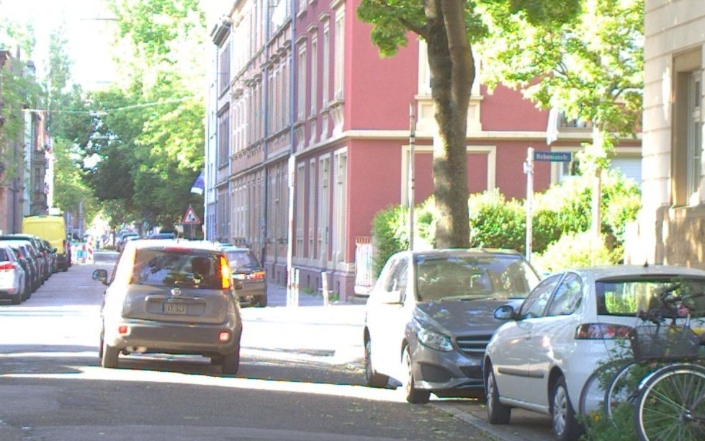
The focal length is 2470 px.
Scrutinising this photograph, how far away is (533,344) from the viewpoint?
70.0ft

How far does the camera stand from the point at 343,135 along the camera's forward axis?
6515 cm

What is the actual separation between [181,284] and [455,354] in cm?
441

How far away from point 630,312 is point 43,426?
4738 mm

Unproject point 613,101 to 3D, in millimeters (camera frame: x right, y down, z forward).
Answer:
(5215, -2366, 49838)

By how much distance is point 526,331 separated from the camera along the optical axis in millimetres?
21931

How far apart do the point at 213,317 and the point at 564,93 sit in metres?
22.4

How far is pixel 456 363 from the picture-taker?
25.0 meters

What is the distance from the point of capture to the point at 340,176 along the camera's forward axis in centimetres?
6663

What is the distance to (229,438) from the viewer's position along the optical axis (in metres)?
18.1

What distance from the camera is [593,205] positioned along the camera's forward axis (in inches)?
2134

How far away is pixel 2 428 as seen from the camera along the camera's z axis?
18678 millimetres

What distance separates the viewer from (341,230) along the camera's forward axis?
66.5m

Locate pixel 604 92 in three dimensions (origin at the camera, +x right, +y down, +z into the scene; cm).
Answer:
(490, -247, 4847)

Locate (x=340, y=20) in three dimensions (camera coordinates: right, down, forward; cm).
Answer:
(-35, -545, 6789)
